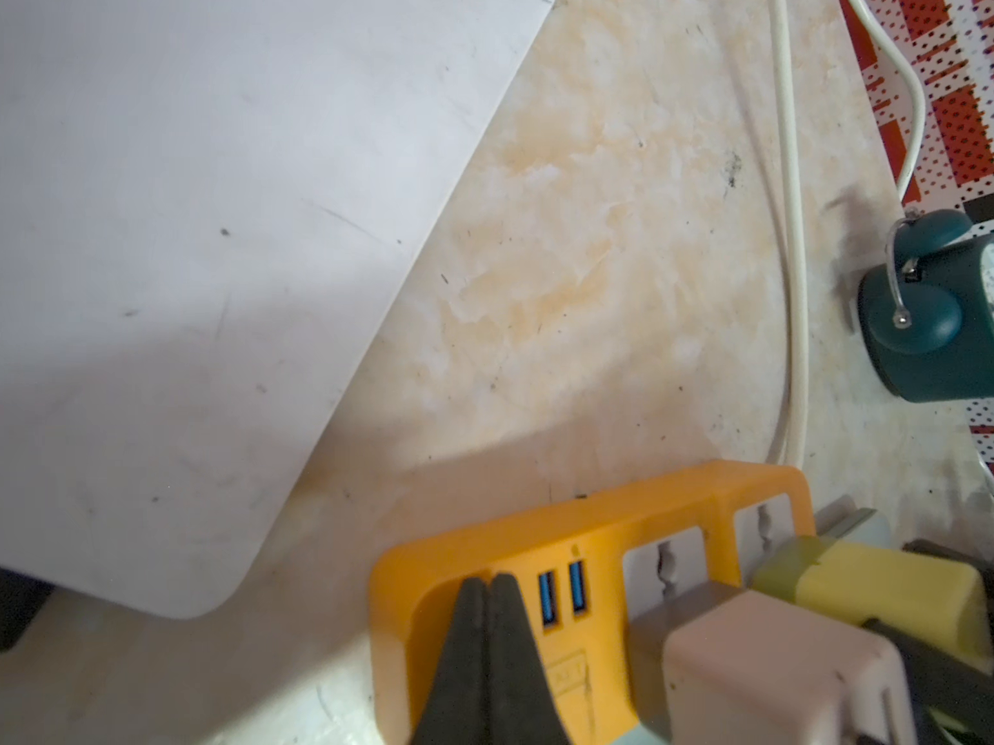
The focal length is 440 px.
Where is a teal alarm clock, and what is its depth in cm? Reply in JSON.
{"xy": [953, 302], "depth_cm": 22.4}
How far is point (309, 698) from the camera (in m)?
0.11
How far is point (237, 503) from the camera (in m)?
0.09
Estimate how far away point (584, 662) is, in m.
0.11
